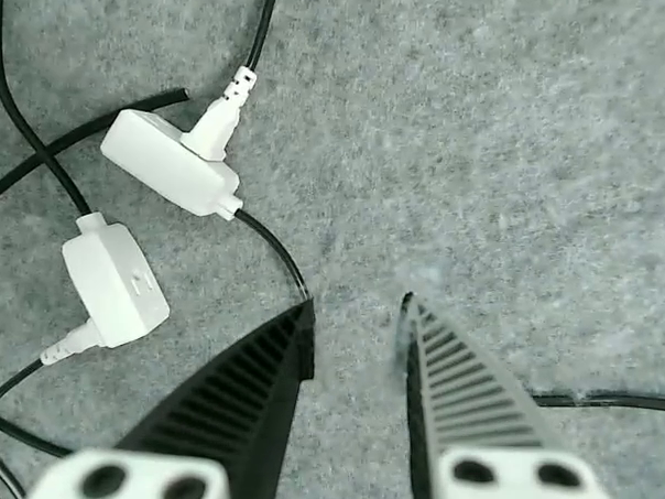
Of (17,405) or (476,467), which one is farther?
(17,405)

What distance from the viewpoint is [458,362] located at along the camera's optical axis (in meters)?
0.102

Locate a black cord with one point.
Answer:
(279, 249)

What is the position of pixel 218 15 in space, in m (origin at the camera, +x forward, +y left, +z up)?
(0.199, 0.045, 0.093)

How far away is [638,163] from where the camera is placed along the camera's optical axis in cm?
19.0

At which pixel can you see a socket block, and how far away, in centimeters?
(169, 164), 18.8 centimeters

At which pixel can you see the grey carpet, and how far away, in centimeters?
(515, 144), 19.5 centimeters

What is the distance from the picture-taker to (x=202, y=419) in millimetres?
90

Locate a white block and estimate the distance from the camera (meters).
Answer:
(115, 284), 0.205 meters

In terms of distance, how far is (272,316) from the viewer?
0.227m

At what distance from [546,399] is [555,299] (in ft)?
0.150

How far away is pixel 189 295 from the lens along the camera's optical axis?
230 mm

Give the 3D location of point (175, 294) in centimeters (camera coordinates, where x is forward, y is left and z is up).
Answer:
(23.1, 7.2, -2.1)

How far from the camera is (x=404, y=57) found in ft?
0.633

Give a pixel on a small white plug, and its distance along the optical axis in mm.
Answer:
(220, 114), 191 mm

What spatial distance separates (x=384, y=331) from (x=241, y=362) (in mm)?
123

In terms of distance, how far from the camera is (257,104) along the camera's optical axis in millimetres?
205

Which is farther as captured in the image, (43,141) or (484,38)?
(43,141)

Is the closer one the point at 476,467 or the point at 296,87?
the point at 476,467

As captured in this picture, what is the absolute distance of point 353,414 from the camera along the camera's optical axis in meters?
0.233

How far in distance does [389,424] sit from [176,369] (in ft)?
0.341

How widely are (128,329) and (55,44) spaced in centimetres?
12.4
